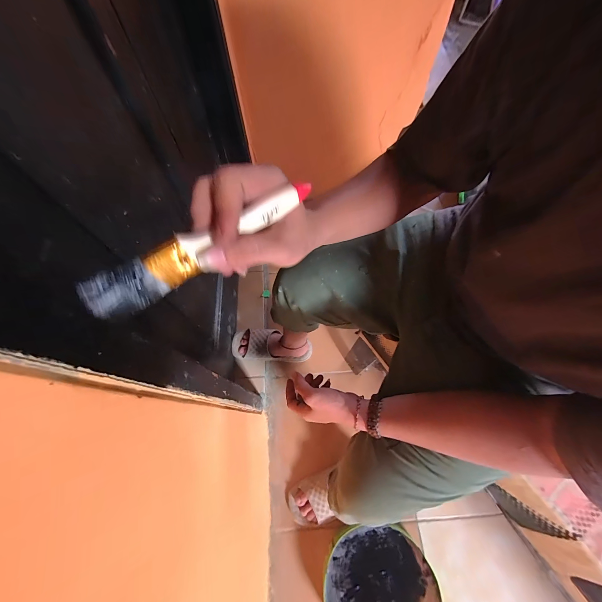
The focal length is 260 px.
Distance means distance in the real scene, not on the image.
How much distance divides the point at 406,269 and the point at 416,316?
77 millimetres

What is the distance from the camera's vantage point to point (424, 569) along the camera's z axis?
0.659 m

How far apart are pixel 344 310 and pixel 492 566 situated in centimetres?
78.3

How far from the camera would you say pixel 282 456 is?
77.2 cm

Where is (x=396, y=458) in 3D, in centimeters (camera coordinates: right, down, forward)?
(12.6, 20.7, 34.4)

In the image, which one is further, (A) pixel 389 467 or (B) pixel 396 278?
(B) pixel 396 278

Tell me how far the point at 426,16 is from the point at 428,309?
796 mm

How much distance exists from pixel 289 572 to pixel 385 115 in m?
1.364

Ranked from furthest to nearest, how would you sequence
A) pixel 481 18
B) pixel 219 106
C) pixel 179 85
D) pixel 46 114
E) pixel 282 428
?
1. pixel 481 18
2. pixel 282 428
3. pixel 219 106
4. pixel 179 85
5. pixel 46 114

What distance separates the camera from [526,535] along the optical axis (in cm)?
45.5

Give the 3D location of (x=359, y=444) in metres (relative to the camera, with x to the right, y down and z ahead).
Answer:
(0.083, 0.202, 0.370)

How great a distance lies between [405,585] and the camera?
64.6 cm

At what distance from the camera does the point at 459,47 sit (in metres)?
1.623

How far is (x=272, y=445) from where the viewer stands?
2.567ft

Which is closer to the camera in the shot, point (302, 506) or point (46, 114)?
point (46, 114)

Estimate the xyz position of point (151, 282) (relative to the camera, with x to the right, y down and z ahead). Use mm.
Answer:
(-98, -12, 171)

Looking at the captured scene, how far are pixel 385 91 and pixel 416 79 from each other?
99mm

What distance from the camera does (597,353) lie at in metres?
0.204

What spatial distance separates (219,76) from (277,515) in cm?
109.9

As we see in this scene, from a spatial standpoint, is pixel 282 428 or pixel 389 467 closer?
pixel 389 467

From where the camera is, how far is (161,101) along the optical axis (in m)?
0.536

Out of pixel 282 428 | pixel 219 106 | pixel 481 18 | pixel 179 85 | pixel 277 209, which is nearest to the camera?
pixel 277 209

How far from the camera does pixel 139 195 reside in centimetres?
48.6
